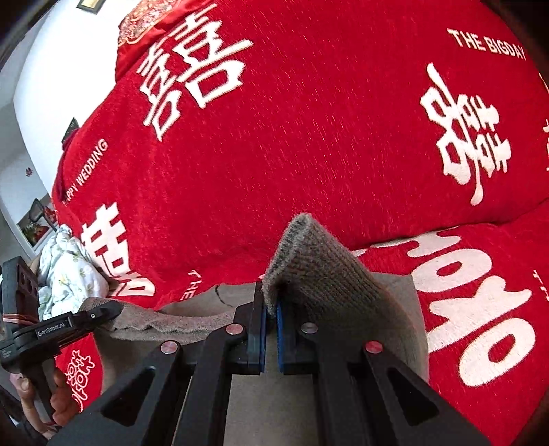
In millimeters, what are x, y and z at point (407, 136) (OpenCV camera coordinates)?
(171, -121, 200)

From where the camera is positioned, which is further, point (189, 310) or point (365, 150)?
point (189, 310)

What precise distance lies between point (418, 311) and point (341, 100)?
261 millimetres

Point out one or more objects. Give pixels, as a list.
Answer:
- pale floral cloth (69, 274)
- red embroidered cushion (144, 20)

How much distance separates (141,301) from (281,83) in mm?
584

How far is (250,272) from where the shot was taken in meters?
0.372

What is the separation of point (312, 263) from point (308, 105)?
22.5 centimetres

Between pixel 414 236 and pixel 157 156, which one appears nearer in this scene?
pixel 414 236

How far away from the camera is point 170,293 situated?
0.459 meters

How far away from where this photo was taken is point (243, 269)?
37.5 centimetres

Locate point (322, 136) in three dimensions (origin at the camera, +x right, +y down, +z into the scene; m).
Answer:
(0.065, -0.121, 0.235)

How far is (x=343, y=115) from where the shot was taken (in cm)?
22.1

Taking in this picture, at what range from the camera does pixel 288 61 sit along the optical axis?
8.59 inches

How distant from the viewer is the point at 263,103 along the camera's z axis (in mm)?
244

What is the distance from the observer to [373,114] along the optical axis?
0.208 meters

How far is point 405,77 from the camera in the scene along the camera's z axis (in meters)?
0.180

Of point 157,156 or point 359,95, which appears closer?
point 359,95

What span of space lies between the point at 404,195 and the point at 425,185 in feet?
0.115
